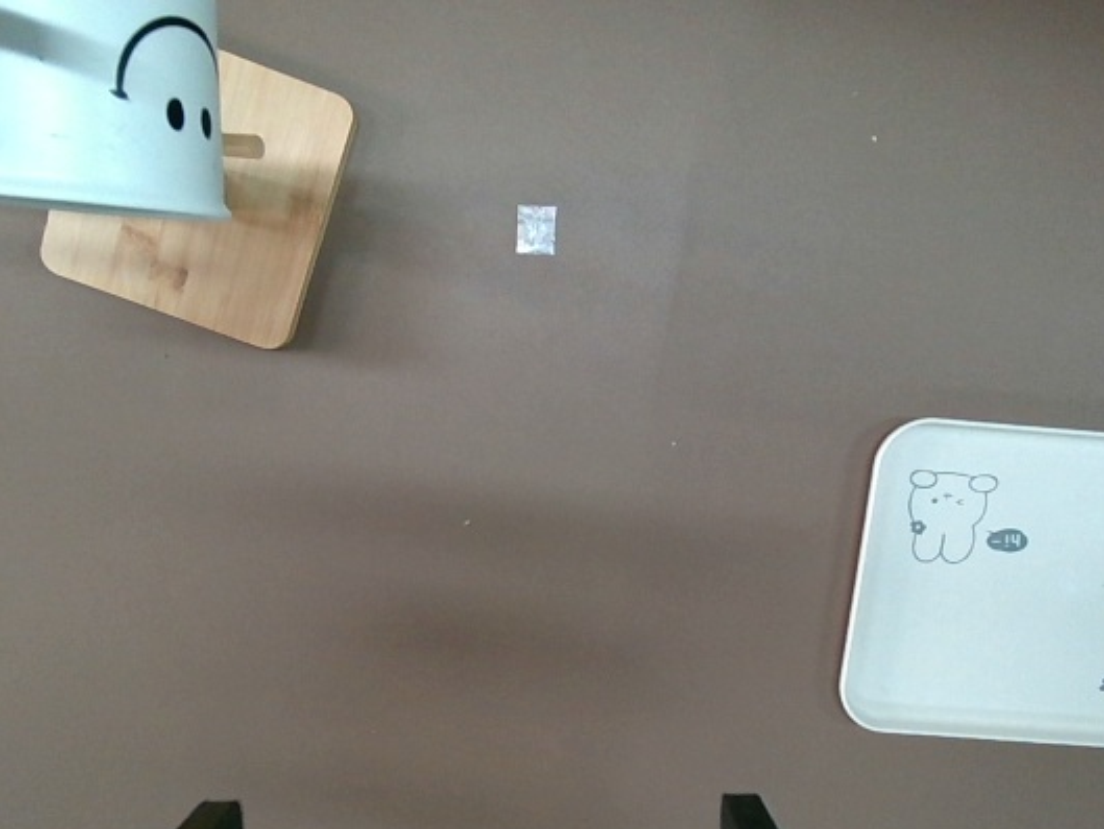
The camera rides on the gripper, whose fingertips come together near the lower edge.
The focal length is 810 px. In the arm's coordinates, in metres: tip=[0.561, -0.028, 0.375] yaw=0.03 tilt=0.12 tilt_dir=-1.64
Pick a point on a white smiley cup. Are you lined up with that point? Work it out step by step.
White smiley cup: pixel (76, 105)
Where the gripper would land: (529, 484)
Offset right in the image ≈ -0.120 m
Offset up in the image ≈ 0.164 m
Image right, in the arm's axes = (cos(yaw), sin(yaw)) = (cos(0.03), sin(0.03)) = (1.000, 0.030)
Image up, in the arm's axes = (-sin(yaw), cos(yaw)) = (-0.030, 1.000)
Move = offset right * image right + offset up * image up = -0.120 * (1.000, 0.030) + 0.164 * (-0.030, 1.000) = (-0.125, 0.160) m
Goal = tip + move = (0.561, -0.028) + (-0.125, 0.160) = (0.436, 0.132) m
Length of the move = sqrt((-0.125)^2 + 0.160^2) = 0.203 m
Lined up (within 0.02 m)? 0.203 >= 0.02, so no
